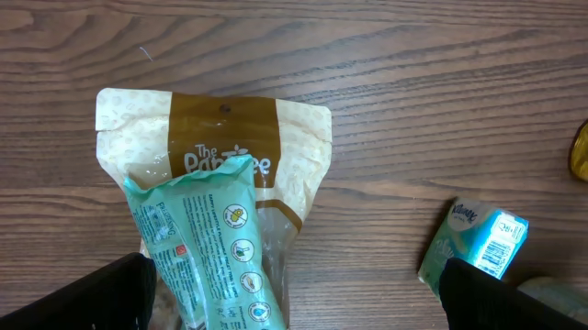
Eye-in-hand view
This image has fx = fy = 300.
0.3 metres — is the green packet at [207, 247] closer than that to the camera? yes
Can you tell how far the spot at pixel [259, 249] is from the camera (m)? 0.161 metres
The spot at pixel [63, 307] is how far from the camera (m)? 0.062 metres
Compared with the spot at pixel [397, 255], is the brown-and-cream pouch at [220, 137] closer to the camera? yes
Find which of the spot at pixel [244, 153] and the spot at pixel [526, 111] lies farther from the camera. the spot at pixel [526, 111]
